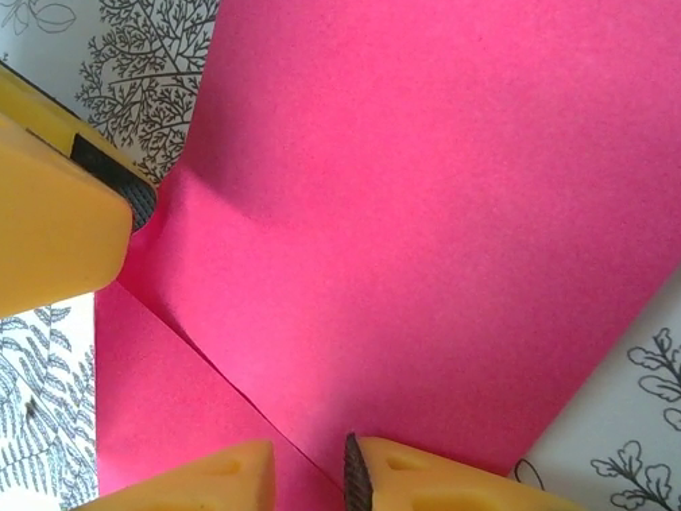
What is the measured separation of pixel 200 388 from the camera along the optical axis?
113 millimetres

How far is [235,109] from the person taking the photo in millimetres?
110

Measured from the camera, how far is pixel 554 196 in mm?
79

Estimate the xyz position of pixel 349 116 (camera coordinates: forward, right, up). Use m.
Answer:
(0.096, 0.002, 0.025)

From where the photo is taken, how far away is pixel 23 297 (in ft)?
0.245

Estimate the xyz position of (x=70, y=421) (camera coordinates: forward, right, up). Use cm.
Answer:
(14.1, -7.5, -4.6)

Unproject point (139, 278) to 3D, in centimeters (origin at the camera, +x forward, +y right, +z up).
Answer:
(12.3, -4.8, -0.5)

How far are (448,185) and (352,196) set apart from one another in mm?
18

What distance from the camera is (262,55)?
107 millimetres

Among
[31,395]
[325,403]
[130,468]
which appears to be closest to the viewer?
[325,403]

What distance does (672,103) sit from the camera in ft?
0.237

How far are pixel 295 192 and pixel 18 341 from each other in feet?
0.371

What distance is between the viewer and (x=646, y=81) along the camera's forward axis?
0.242 feet

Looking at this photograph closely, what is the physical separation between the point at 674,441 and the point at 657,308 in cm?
1.8

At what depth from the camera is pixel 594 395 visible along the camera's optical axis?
77 millimetres

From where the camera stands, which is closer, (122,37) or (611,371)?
(611,371)

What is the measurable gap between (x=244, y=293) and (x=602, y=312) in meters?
0.065

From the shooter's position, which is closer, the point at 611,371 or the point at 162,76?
the point at 611,371

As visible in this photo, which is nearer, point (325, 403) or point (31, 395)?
point (325, 403)

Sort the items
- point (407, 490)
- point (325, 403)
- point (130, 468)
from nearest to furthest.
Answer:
point (407, 490) → point (325, 403) → point (130, 468)

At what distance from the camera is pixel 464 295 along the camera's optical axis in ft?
0.278

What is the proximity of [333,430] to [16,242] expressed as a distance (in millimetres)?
62
